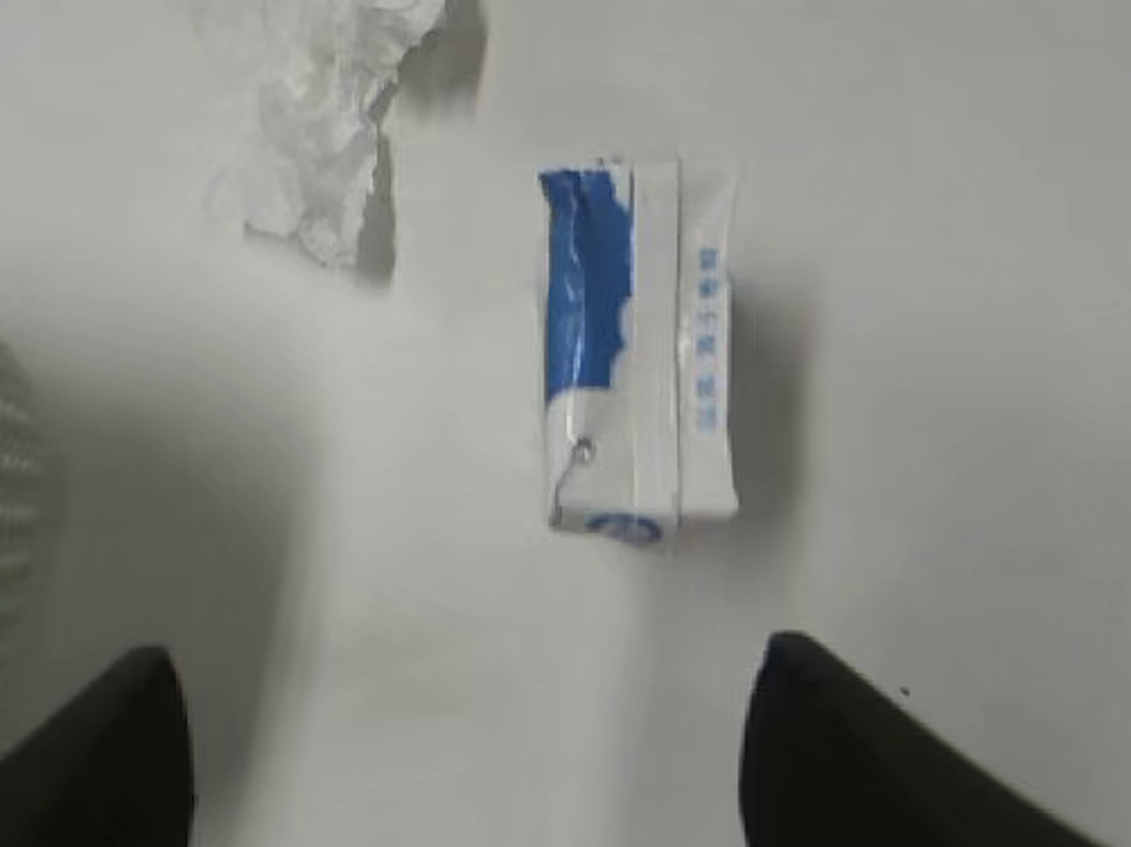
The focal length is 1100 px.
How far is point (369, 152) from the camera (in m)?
0.281
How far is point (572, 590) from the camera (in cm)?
27.6
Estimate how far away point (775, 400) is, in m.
0.272
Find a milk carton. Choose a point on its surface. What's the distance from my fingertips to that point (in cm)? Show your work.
Where the fingertips would meet: pixel (470, 733), depth ≈ 12.1 cm
Milk carton: pixel (639, 348), depth ≈ 17.5 cm
Ahead = object depth − fingertip depth = 17.5 − 12.1 = 5.4 cm
Right of the fingertips ≈ 2.6 cm
Down from the fingertips ≈ -4.9 cm
Total distance = √(ahead² + right² + down²) = √(5.4² + 2.6² + (-4.9)²) = 7.7 cm
